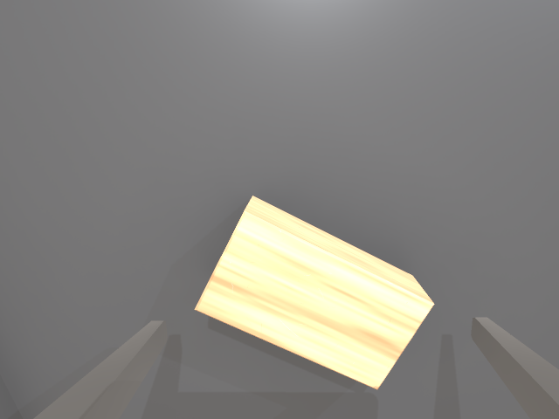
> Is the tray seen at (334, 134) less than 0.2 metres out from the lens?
yes
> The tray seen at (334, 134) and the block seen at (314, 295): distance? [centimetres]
My estimate is 5.5 centimetres.
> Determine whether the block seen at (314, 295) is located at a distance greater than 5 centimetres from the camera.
yes
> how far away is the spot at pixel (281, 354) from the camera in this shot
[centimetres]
Its depth is about 14.5 centimetres.
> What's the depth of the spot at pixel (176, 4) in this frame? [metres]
The depth is 0.116 metres.
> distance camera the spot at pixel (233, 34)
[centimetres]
Somewhere near 11.7 centimetres.
